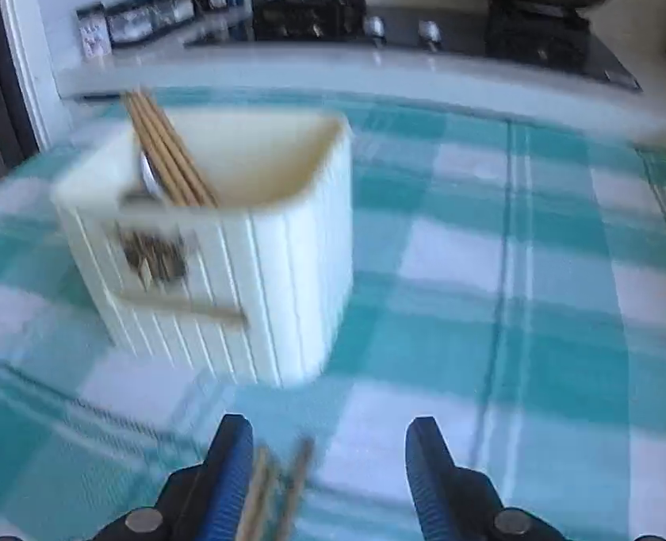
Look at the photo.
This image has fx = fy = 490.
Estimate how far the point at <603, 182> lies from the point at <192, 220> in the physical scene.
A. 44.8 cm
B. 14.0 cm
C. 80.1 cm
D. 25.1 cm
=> A.
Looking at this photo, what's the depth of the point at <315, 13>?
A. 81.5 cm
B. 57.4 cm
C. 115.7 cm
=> A.
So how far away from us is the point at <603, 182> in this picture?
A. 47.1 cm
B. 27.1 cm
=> A.
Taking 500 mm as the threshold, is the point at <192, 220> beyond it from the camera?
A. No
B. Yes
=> A.
